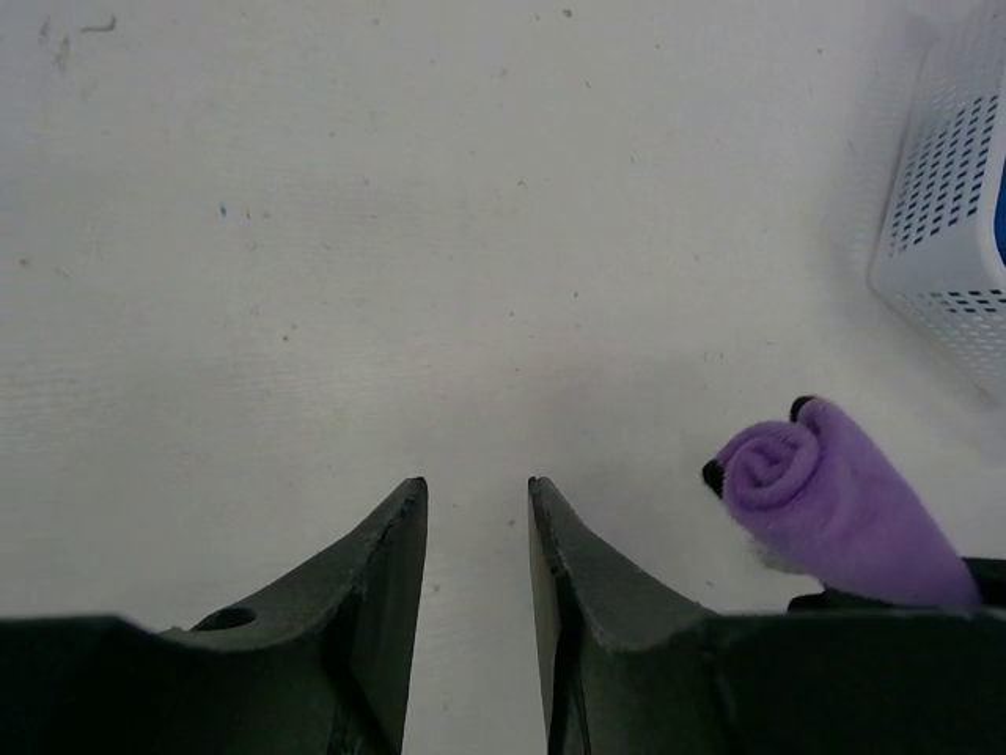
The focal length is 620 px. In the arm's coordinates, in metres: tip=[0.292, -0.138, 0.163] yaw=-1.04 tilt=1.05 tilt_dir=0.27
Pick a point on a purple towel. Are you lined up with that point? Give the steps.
Purple towel: at (811, 488)
Spot straight below the gripper: (352, 480)
Gap right in the image ≈ 0.137 m
Gap up in the image ≈ -0.002 m
Image right, in the arm's axes = (cos(yaw), sin(yaw)) = (cos(-1.04), sin(-1.04)) = (0.506, -0.862)
Image up, in the arm's axes = (-sin(yaw), cos(yaw)) = (0.862, 0.506)
Move = gap right × image right + gap up × image up = 0.137 × (0.506, -0.862) + (-0.002) × (0.862, 0.506) = (0.068, -0.119) m
Goal = tip + move = (0.292, -0.138) + (0.068, -0.119) = (0.360, -0.257) m
Distance to move = √(0.068² + (-0.119)²) = 0.137 m
Lined up (within 0.02 m)? 0.137 ≥ 0.02, so no
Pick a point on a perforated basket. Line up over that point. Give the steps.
Perforated basket: at (937, 271)
Spot straight below the gripper: (352, 480)
Gap right in the image ≈ 0.379 m
Gap up in the image ≈ 0.143 m
Image right, in the arm's axes = (cos(yaw), sin(yaw)) = (cos(-1.04), sin(-1.04)) = (0.506, -0.862)
Image up, in the arm's axes = (-sin(yaw), cos(yaw)) = (0.862, 0.506)
Move = gap right × image right + gap up × image up = 0.379 × (0.506, -0.862) + 0.143 × (0.862, 0.506) = (0.315, -0.254) m
Goal = tip + move = (0.292, -0.138) + (0.315, -0.254) = (0.607, -0.392) m
Distance to move = √(0.315² + (-0.254)²) = 0.405 m
Lined up before the move (within 0.02 m)? 0.405 ≥ 0.02, so no
